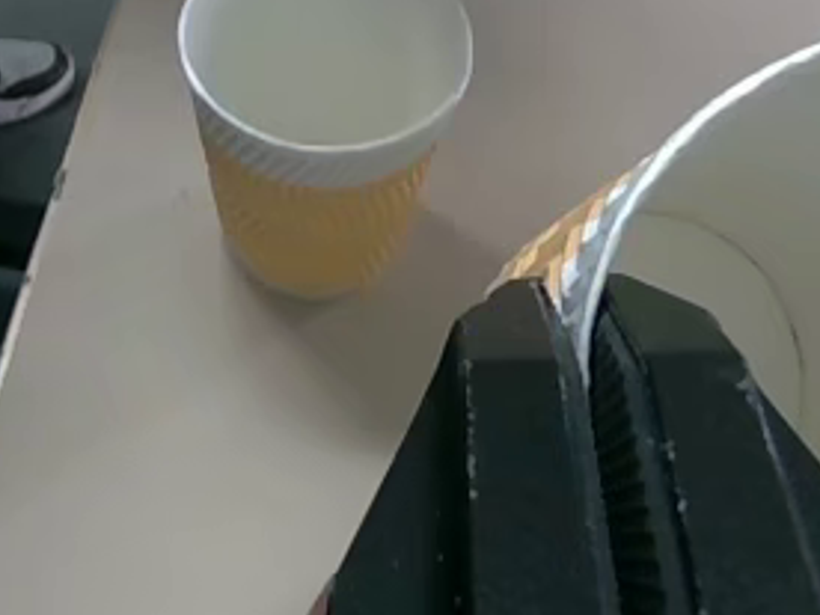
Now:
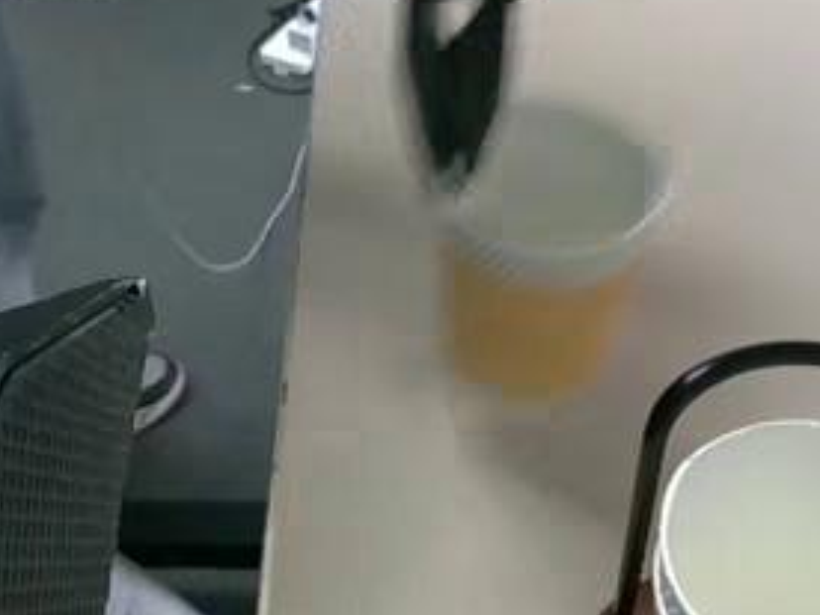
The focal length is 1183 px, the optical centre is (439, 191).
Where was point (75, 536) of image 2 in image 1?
on the gripper
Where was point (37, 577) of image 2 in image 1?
on the gripper
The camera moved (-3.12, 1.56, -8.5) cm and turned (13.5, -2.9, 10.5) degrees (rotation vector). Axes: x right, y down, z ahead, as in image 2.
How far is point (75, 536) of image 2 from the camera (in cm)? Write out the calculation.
In image 1: it moves with the camera, so can't triangulate
Depth by eye ≈ 8.3 cm
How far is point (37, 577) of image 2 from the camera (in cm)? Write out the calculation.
In image 1: it moves with the camera, so can't triangulate
Depth by eye ≈ 7.6 cm
